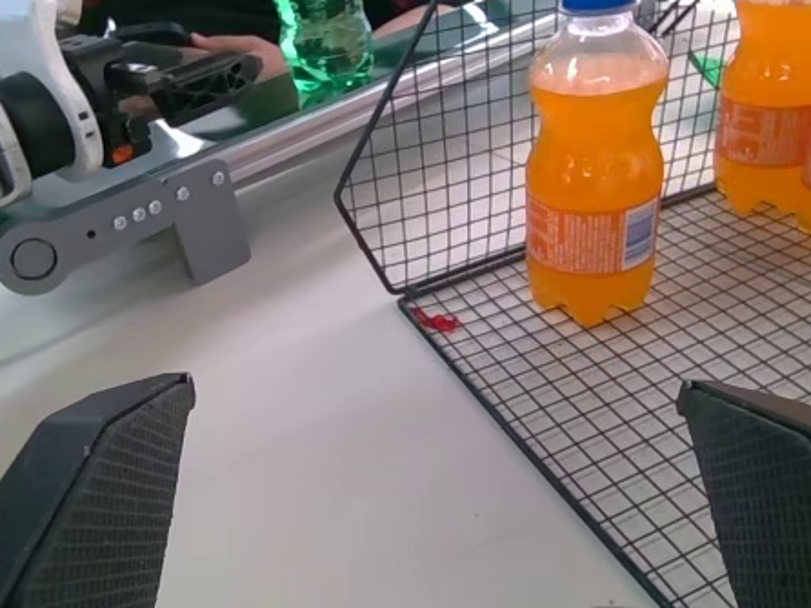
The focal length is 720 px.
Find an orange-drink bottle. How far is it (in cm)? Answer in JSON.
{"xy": [599, 77], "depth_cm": 28.9}
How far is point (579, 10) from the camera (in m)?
0.282
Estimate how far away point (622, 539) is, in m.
0.253
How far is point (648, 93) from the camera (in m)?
0.291
